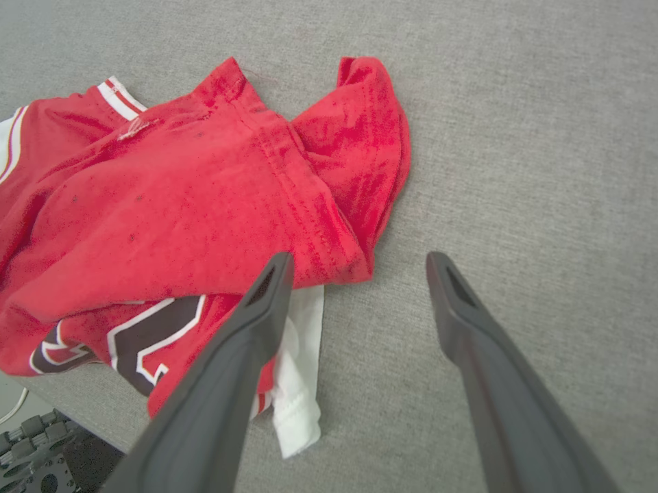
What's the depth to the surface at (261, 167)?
About 0.152 m
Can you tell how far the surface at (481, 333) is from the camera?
About 0.074 m
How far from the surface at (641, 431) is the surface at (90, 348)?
About 0.251 m
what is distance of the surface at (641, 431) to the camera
About 0.129 m
